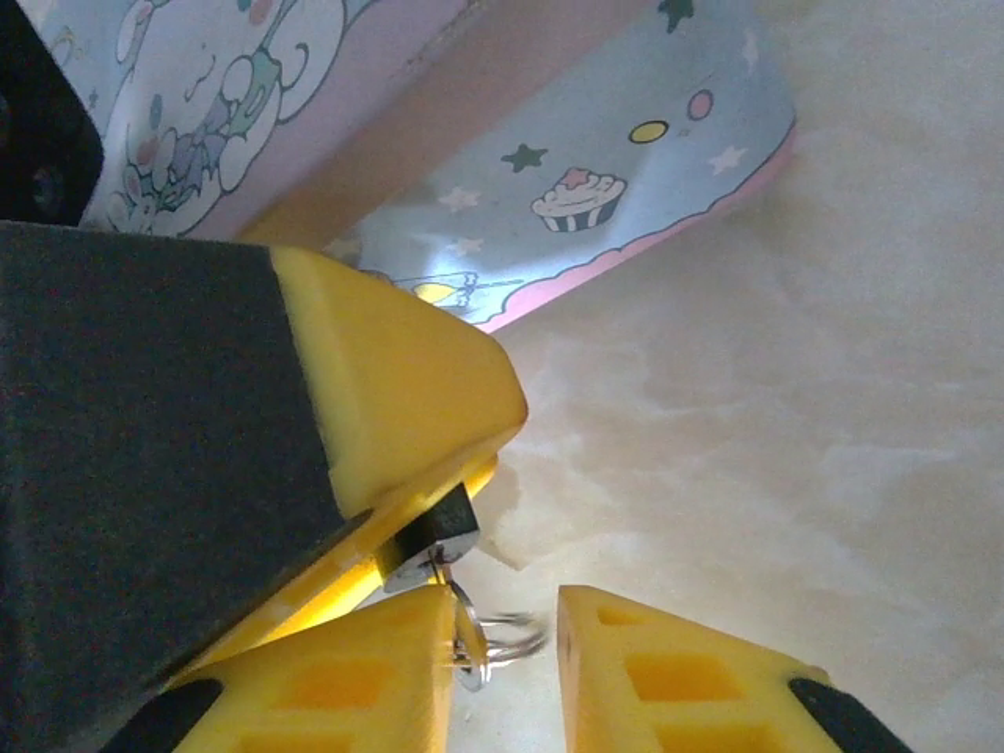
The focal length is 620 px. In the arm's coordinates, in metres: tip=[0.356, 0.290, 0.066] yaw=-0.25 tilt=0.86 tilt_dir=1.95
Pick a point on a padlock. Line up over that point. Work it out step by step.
Padlock: pixel (451, 520)
Where the gripper would land: (511, 609)
Gap right in the picture: about -0.003 m
Gap up in the picture: about 0.014 m
Picture right, in the arm's axes = (cos(yaw), sin(yaw)) = (cos(-0.25), sin(-0.25)) = (0.969, -0.247)
Picture up, in the arm's axes = (-sin(yaw), cos(yaw)) = (0.247, 0.969)
Move = gap right * picture right + gap up * picture up = -0.003 * (0.969, -0.247) + 0.014 * (0.247, 0.969) = (0.001, 0.014) m
New position = tip + move = (0.356, 0.290) + (0.001, 0.014) = (0.357, 0.304) m
Distance to move = sqrt(0.001^2 + 0.014^2) = 0.014 m
Lined up before the move (within 0.02 m)? 0.014 < 0.02, so yes
